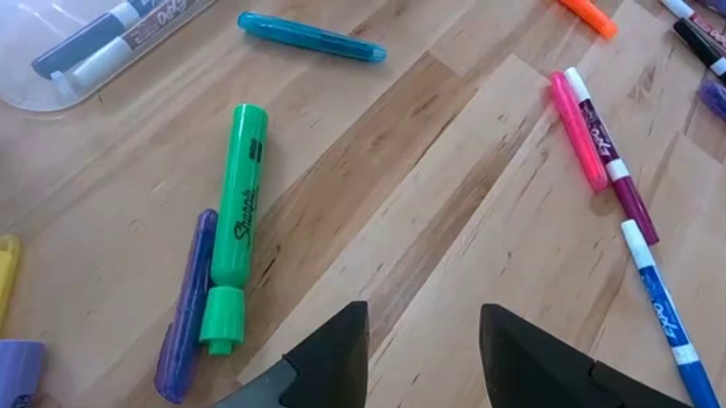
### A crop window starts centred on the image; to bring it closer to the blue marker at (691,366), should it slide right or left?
Right

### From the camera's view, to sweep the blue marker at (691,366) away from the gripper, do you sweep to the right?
Yes

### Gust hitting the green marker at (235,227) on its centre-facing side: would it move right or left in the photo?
Left

